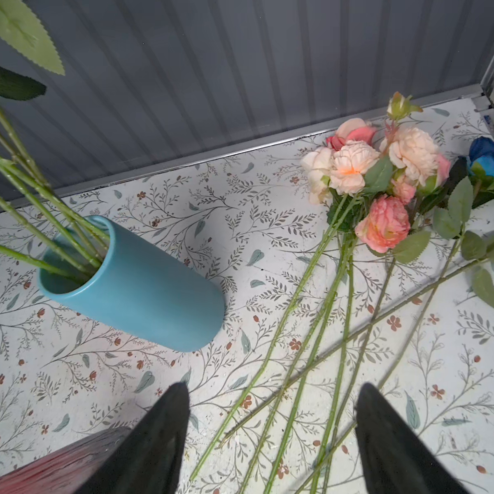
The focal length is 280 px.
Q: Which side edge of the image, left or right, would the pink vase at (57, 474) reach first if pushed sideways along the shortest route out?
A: left
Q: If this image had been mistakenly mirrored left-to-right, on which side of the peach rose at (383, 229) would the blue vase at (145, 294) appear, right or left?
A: right
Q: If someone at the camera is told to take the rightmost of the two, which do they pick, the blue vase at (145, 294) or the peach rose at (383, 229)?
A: the peach rose
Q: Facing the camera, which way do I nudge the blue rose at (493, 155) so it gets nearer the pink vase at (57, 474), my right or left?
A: right
